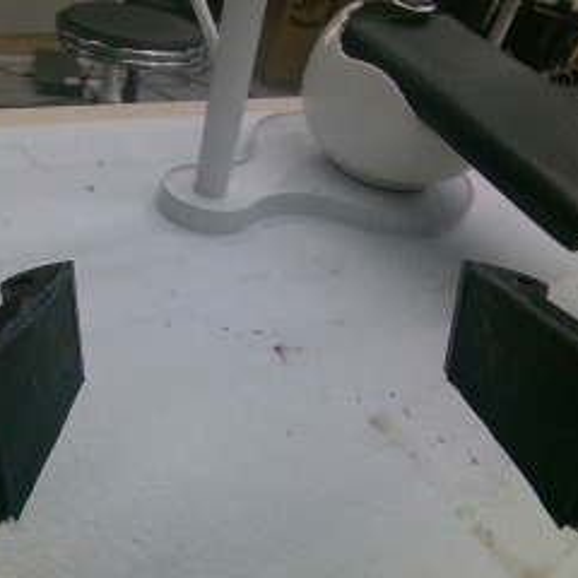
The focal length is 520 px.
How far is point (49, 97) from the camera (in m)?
2.020
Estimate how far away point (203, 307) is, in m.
0.247
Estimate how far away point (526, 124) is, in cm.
27.8
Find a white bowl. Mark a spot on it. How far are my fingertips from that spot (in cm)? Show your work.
Where the fingertips would meet: at (264, 323), depth ≈ 11.4 cm
White bowl: at (379, 128), depth ≈ 31.1 cm
Ahead = object depth - fingertip depth = 31.1 - 11.4 = 19.7 cm
Right of the fingertips ≈ 8.6 cm
Down from the fingertips ≈ -10.3 cm
Straight-line distance = √(ahead² + right² + down²) = √(19.7² + 8.6² + (-10.3)²) = 23.8 cm
